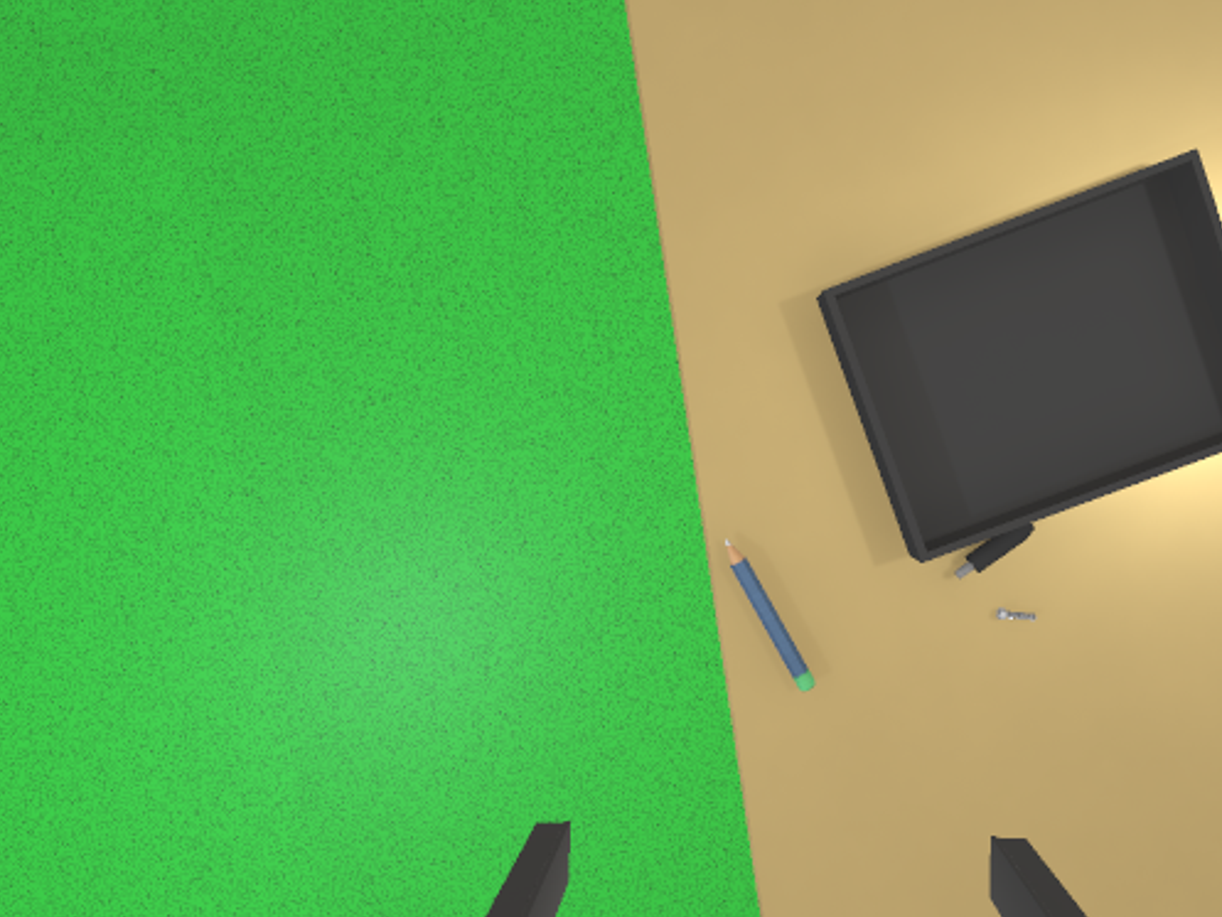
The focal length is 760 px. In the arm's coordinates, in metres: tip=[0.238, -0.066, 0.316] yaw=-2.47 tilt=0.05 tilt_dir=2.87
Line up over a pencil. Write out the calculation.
Pencil: at (770, 618)
Spot straight below the gripper: (735, 585)
Offset right in the image ~ 0.021 m
Offset up in the image ~ -0.018 m
Image right, in the arm's axes = (cos(yaw), sin(yaw)) = (cos(-2.47), sin(-2.47)) = (-0.783, -0.622)
Image up, in the arm's axes = (-sin(yaw), cos(yaw)) = (0.622, -0.783)
Move = offset right * image right + offset up * image up = 0.021 * (-0.783, -0.622) + (-0.018) * (0.622, -0.783) = (-0.028, 0.001) m
Target = tip + move = (0.238, -0.066) + (-0.028, 0.001) = (0.210, -0.065) m
Distance to move = sqrt((-0.028)**2 + 0.001**2) = 0.028 m
Lined up before the move (within 0.02 m)? 0.028 >= 0.02, so no
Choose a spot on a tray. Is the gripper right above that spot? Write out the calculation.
Tray: at (1053, 357)
Spot straight below the gripper: (735, 585)
Offset right in the image ~ 0.181 m
Offset up in the image ~ 0.136 m
Image right, in the arm's axes = (cos(yaw), sin(yaw)) = (cos(-2.47), sin(-2.47)) = (-0.783, -0.622)
Image up, in the arm's axes = (-sin(yaw), cos(yaw)) = (0.622, -0.783)
Move = offset right * image right + offset up * image up = 0.181 * (-0.783, -0.622) + 0.136 * (0.622, -0.783) = (-0.057, -0.219) m
Target = tip + move = (0.238, -0.066) + (-0.057, -0.219) = (0.181, -0.285) m
Distance to move = sqrt((-0.057)**2 + (-0.219)**2) = 0.226 m
Lined up (within 0.02 m)? 0.226 >= 0.02, so no
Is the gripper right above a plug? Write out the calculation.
Plug: at (994, 549)
Spot straight below the gripper: (735, 585)
Offset right in the image ~ 0.148 m
Offset up in the image ~ 0.025 m
Image right, in the arm's axes = (cos(yaw), sin(yaw)) = (cos(-2.47), sin(-2.47)) = (-0.783, -0.622)
Image up, in the arm's axes = (-sin(yaw), cos(yaw)) = (0.622, -0.783)
Move = offset right * image right + offset up * image up = 0.148 * (-0.783, -0.622) + 0.025 * (0.622, -0.783) = (-0.100, -0.112) m
Target = tip + move = (0.238, -0.066) + (-0.100, -0.112) = (0.138, -0.178) m
Distance to move = sqrt((-0.100)**2 + (-0.112)**2) = 0.150 m
Lined up (within 0.02 m)? 0.150 >= 0.02, so no
